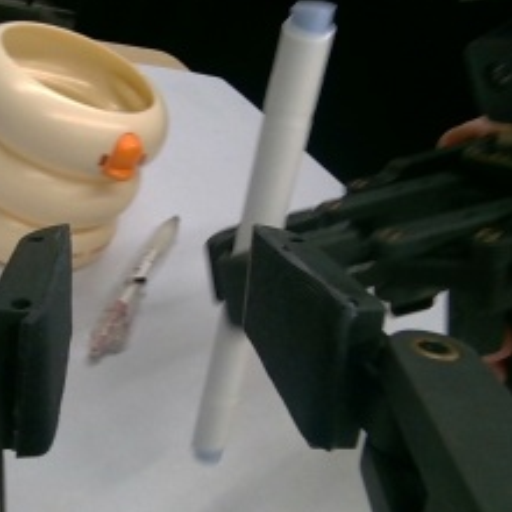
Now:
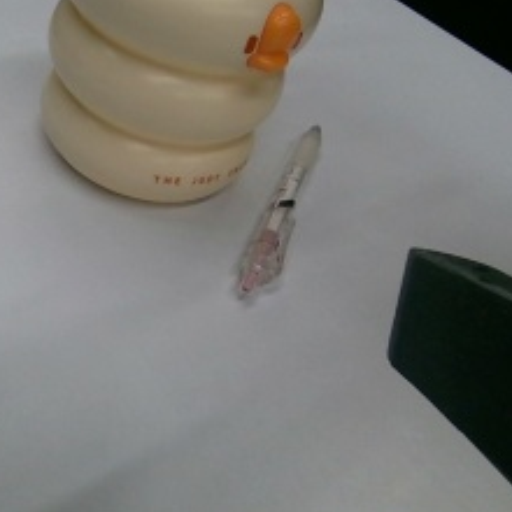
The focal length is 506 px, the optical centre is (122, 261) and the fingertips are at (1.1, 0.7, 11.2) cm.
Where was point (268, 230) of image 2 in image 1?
[120, 302]
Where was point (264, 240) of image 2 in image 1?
[114, 310]
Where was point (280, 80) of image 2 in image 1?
[137, 180]
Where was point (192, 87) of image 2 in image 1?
[59, 183]
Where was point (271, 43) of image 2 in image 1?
[120, 160]
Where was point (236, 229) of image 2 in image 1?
[94, 297]
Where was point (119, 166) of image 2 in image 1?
[0, 238]
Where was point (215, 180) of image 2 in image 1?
[79, 257]
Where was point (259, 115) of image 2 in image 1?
[118, 208]
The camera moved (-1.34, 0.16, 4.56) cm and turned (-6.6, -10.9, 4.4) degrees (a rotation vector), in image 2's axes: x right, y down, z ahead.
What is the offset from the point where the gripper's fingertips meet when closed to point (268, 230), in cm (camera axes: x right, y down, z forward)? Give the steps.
Match in image 1: (120, 302)
Lens distortion: small
Without the rotation = (120, 302) rotated by (6.6, 10.9, -4.4) degrees = (218, 240)
Parallax in x = 218 - 268 = -50 px
Pixels from centre = 218 - 122 = 96 px
Depth = (focal length * move right - pixels from centre * move ahead) / parallax = (506 * (-1.34) - 96 * 4.56) / (-50) = (-678.04 - 437.76) / (-50) = -1115.8 / (-50) = 22.3 cm
Right of the camera = (x - centre x) * depth / focal length = (268 - 122) * 22.3 / 506 = 6.4 cm
Down from the camera = (y - centre y) * depth / focal length = (230 - 261) * 22.3 / 506 = -1.4 cm
Offset = (right, down, depth) - fingertips = (6.4, -1.4, 22.3) - (1.1, 0.7, 11.2) = (5.3, -2.1, 11.1) cm
Is that point where the fingertips would close? no
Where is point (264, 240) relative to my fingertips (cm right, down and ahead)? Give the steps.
Match in image 1: (114, 310)
Lens distortion: small
Without the rotation = (114, 310) rotated by (6.6, 10.9, -4.4) degrees = (213, 248)
Parallax in x = 213 - 264 = -51 px
Pixels from centre = 213 - 122 = 91 px
Depth = (focal length * move right - pixels from centre * move ahead) / parallax = (506 * (-1.34) - 91 * 4.56) / (-51) = (-678.04 - 414.96) / (-51) = -1093 / (-51) = 21.4 cm
Right of the camera = (x - centre x) * depth / focal length = (264 - 122) * 21.4 / 506 = 6.0 cm
Down from the camera = (y - centre y) * depth / focal length = (240 - 261) * 21.4 / 506 = -0.9 cm
Offset = (right, down, depth) - fingertips = (6.0, -0.9, 21.4) - (1.1, 0.7, 11.2) = (4.9, -1.6, 10.2) cm
Is that point where the fingertips would close? no
